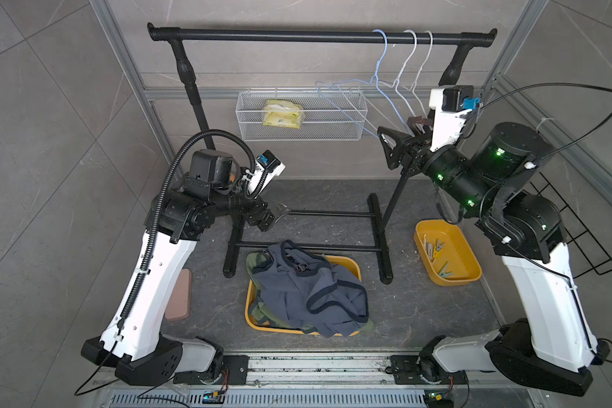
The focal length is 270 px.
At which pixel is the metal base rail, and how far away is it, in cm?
(325, 380), 74.3 cm
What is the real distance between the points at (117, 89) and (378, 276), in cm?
105.3
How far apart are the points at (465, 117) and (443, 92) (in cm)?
79.7
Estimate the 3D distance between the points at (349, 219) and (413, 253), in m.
0.271
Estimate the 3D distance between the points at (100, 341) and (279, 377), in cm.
51.5
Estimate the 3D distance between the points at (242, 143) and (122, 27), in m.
0.683
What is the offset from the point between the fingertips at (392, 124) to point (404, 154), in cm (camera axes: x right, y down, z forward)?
-0.4, 6.8, -6.3
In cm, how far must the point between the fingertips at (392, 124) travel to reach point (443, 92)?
12.3
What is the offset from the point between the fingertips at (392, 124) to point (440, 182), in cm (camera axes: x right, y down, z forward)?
4.6, 11.4, -7.8
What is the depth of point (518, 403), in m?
0.708
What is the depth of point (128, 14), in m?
0.771
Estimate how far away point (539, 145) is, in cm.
31.5
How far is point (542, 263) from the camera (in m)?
0.337
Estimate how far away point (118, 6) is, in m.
0.755
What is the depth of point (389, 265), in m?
0.937
